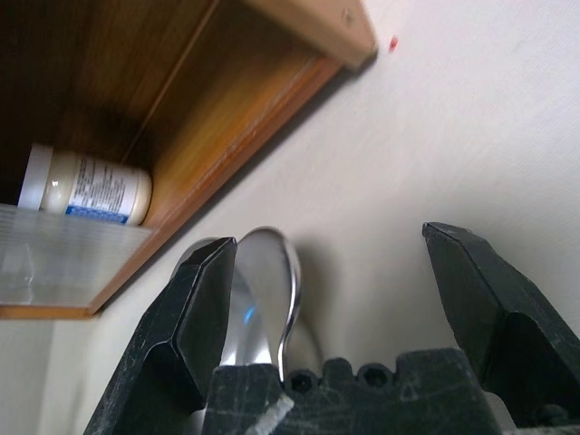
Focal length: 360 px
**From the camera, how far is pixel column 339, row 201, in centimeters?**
approx. 17.2 cm

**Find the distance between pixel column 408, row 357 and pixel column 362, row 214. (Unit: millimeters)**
approx. 100 mm

